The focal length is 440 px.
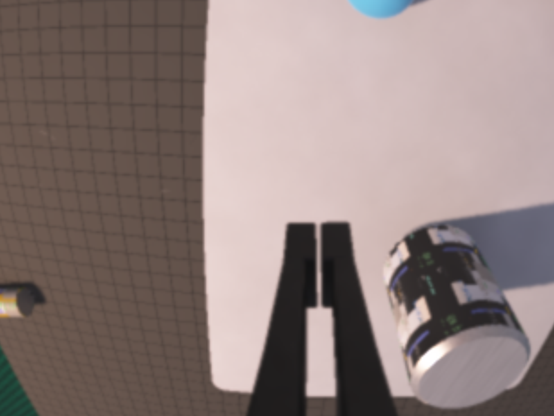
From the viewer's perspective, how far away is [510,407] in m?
0.42

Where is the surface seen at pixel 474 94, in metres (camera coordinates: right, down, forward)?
(0.123, -0.071, 0.250)

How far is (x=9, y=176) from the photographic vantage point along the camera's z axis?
29.7 cm

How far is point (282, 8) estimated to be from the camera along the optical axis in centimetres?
23.2

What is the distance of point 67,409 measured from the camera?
1.489 feet

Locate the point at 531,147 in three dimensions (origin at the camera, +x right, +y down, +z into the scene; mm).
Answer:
(175, -39, 265)

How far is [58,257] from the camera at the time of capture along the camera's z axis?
13.09 inches

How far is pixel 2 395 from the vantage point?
1.95 m

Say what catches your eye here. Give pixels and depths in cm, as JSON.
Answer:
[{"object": "battery", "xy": [8, 302], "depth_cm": 33.4}, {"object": "can", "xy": [452, 320], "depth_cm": 21.9}]

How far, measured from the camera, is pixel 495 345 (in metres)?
0.21

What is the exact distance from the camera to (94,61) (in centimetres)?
25.2
